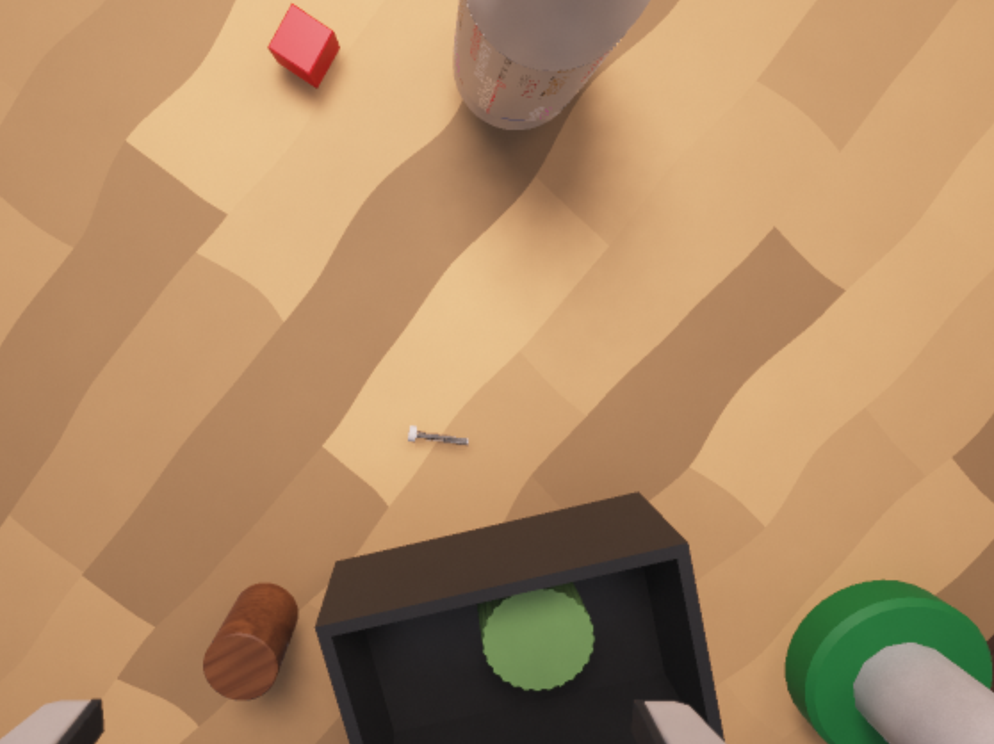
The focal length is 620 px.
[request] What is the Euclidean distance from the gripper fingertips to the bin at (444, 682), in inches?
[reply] 9.3
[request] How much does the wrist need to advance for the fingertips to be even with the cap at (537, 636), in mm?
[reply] 163
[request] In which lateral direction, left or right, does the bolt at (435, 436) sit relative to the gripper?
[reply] right
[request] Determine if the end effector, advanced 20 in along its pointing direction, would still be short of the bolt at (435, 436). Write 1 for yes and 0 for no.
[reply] 0
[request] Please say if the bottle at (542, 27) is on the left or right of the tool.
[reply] right
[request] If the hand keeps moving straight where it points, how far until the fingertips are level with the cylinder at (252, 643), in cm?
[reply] 15.2
